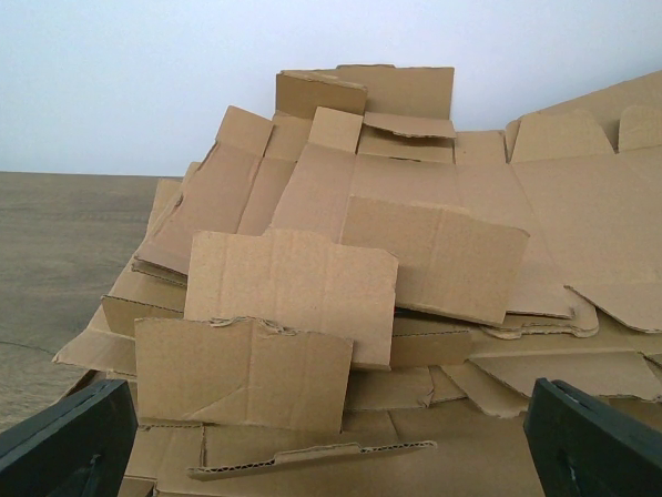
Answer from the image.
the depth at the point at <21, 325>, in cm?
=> 28.9 cm.
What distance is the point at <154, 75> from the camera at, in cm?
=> 46.7 cm.
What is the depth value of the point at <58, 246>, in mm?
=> 373 mm.
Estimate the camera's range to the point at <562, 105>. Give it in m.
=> 0.412 m.
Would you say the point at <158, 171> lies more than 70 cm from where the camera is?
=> No.
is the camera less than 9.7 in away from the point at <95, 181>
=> No.
